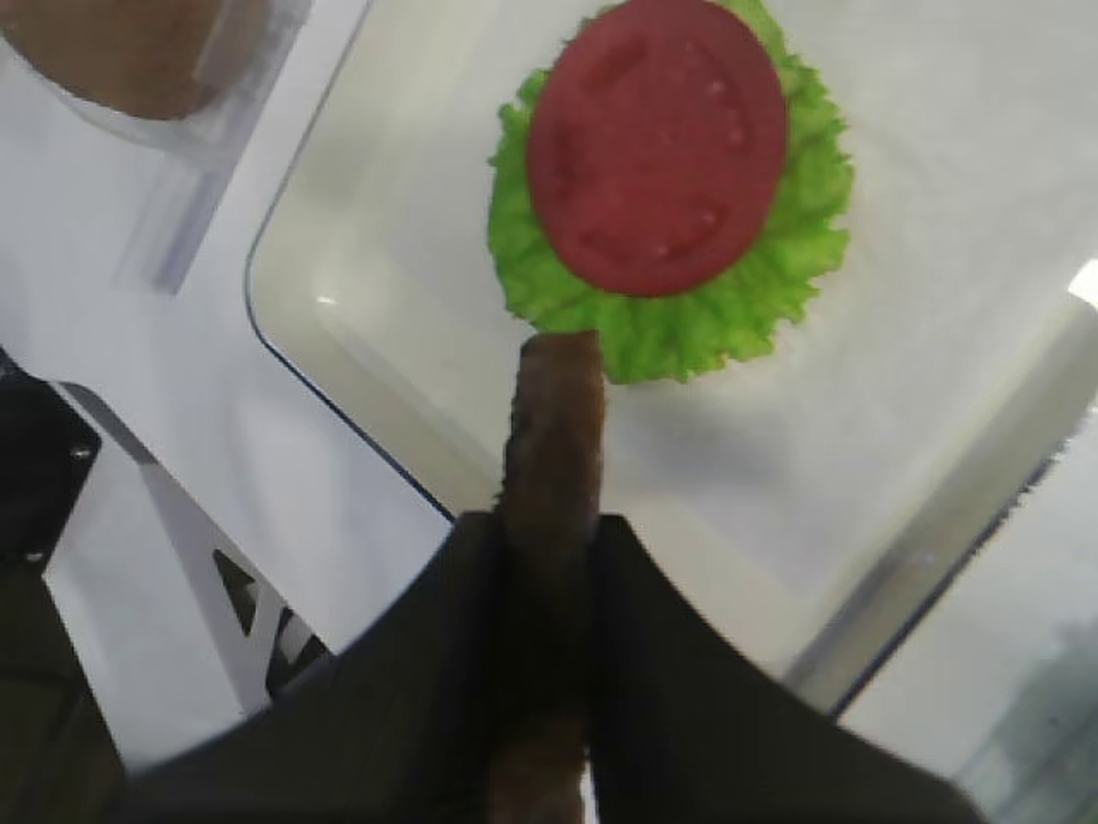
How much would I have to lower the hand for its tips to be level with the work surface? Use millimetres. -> I'd estimate 153 millimetres.
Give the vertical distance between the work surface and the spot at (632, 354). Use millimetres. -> It's 22 millimetres up.
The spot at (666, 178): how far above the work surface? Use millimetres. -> It's 30 millimetres up.
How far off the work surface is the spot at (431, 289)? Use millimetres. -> Its height is 0 millimetres.
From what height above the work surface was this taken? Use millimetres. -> The camera is at 262 millimetres.
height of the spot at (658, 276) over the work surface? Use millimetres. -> It's 28 millimetres up.
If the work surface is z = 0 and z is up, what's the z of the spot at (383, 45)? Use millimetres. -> It's 18 millimetres up.
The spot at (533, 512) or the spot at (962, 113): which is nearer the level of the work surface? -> The spot at (962, 113) is lower.
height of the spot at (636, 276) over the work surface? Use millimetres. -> Its height is 28 millimetres.
